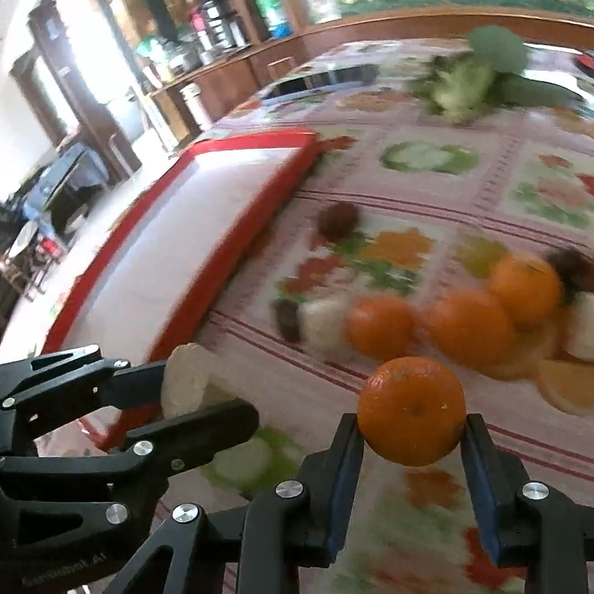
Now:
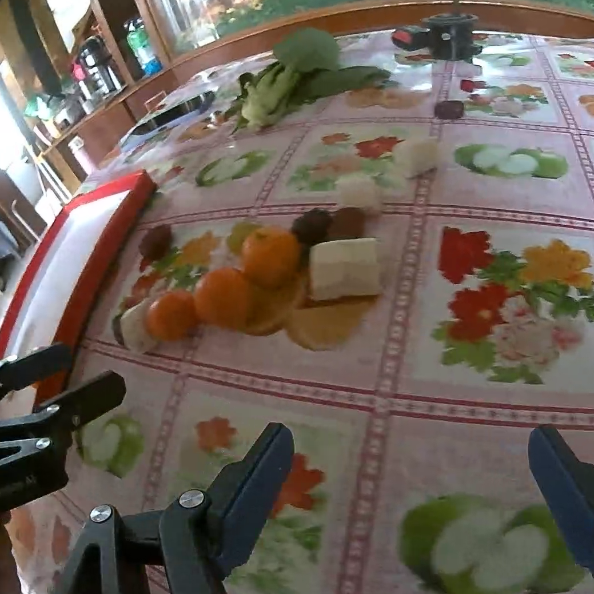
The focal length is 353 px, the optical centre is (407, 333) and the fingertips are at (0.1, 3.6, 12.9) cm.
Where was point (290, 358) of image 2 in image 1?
[535, 416]
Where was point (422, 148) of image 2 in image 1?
out of view
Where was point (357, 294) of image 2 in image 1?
out of view
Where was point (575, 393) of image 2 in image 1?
out of view
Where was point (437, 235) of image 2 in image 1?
out of view
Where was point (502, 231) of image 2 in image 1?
out of view
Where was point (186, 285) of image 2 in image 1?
[385, 286]
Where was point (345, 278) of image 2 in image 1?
out of view
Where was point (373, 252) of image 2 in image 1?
out of view
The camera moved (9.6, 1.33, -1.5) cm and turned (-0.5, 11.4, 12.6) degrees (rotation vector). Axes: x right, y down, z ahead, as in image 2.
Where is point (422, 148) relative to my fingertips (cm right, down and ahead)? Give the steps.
Same point in image 1: out of view, so can't triangulate
Depth by eye ≈ 21.2 cm
Right of the camera ≈ 1.0 cm
Down from the camera ≈ -12.3 cm
From the fingertips = (right, down, depth) - fingertips = (1.0, -12.3, 21.2) - (0.1, 3.6, 12.9) = (0.9, -15.9, 8.3) cm
If I closed now, would that point be between the fingertips? no
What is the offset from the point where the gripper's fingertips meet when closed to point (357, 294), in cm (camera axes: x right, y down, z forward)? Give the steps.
Same point in image 1: out of view, so can't triangulate
Depth by eye ≈ 18.0 cm
Right of the camera = (x - centre x) × depth / focal length = (357 - 407) × 18.0 / 353 = -2.5 cm
Down from the camera = (y - centre y) × depth / focal length = (294 - 333) × 18.0 / 353 = -2.0 cm
From the fingertips = (right, down, depth) - fingertips = (-2.5, -2.0, 18.0) - (0.1, 3.6, 12.9) = (-2.6, -5.6, 5.1) cm
If I closed now, would that point be between the fingertips? no
